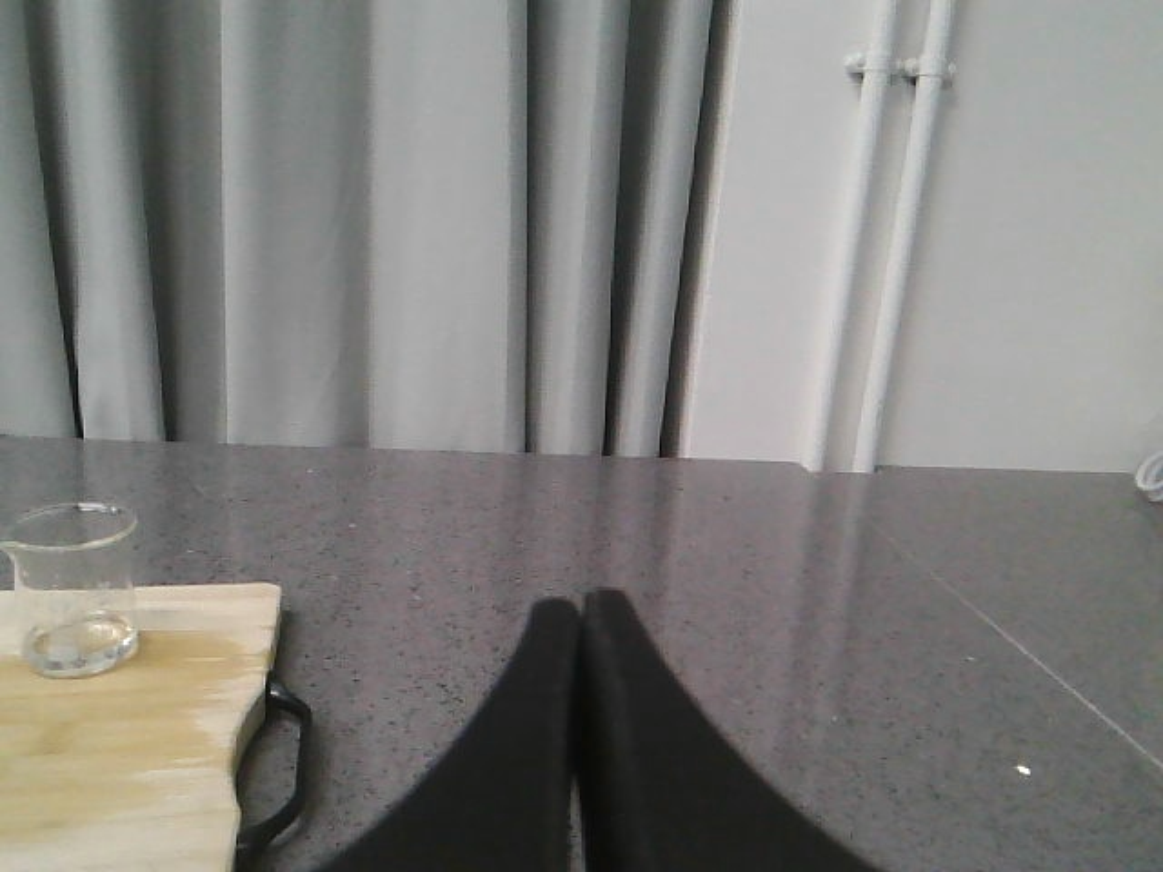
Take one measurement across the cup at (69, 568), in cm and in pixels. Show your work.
Real span ≈ 7.5 cm
Edge pixels: (68, 504), (71, 676)
Span in pixels = √((71 - 68)² + (676 - 504)²) = 172 px
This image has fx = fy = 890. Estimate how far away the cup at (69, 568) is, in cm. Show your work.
Distance from the camera = focal length × real span / span in pixels = 890 × 7.5 / 172 = 38.8 cm
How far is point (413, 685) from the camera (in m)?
0.420
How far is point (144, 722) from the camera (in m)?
0.350
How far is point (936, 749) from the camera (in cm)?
40.5
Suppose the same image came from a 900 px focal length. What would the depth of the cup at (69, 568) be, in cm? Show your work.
Distance from the camera = focal length × real span / span in pixels = 900 × 7.5 / 172 = 39.2 cm
